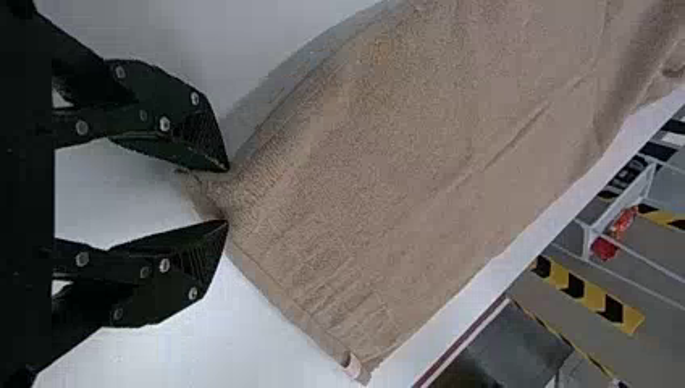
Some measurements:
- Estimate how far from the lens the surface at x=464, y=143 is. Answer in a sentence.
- In camera coordinates, the surface at x=464, y=143 has a depth of 0.302 m.
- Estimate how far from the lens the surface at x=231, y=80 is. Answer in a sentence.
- In camera coordinates, the surface at x=231, y=80 has a depth of 0.201 m.
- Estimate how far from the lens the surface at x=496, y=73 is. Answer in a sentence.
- In camera coordinates, the surface at x=496, y=73 has a depth of 0.289 m.
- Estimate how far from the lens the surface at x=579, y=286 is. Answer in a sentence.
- In camera coordinates, the surface at x=579, y=286 has a depth of 1.898 m.
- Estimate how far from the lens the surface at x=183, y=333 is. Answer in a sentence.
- In camera coordinates, the surface at x=183, y=333 has a depth of 0.248 m.
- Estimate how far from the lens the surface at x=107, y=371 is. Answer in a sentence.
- In camera coordinates, the surface at x=107, y=371 has a depth of 0.227 m.
